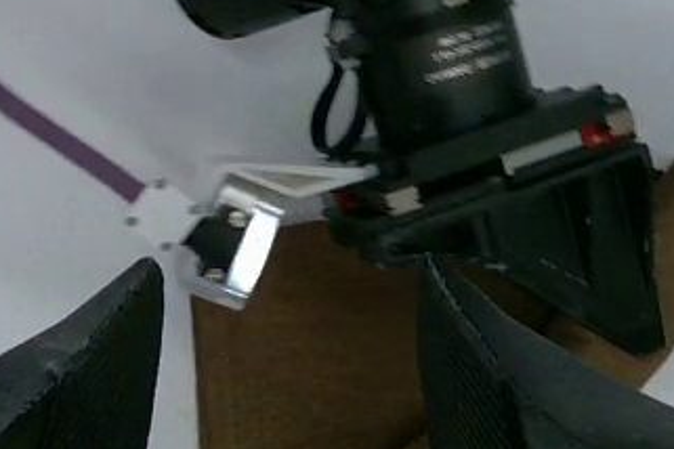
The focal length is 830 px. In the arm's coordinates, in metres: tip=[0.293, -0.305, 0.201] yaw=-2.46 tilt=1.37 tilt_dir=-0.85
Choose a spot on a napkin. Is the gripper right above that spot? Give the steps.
Napkin: pixel (322, 399)
Where the gripper would land: (368, 446)
Offset right in the image ≈ -0.018 m
Offset up in the image ≈ 0.019 m
Image right, in the arm's axes = (cos(yaw), sin(yaw)) = (cos(-2.46), sin(-2.46)) = (-0.777, -0.630)
Image up, in the arm's axes = (-sin(yaw), cos(yaw)) = (0.630, -0.777)
Move = offset right * image right + offset up * image up = -0.018 * (-0.777, -0.630) + 0.019 * (0.630, -0.777) = (0.026, -0.003) m
Target = tip + move = (0.293, -0.305) + (0.026, -0.003) = (0.319, -0.308) m
Distance to move = sqrt(0.026^2 + (-0.003)^2) = 0.026 m
Lined up (within 0.02 m)? 0.026 >= 0.02, so no
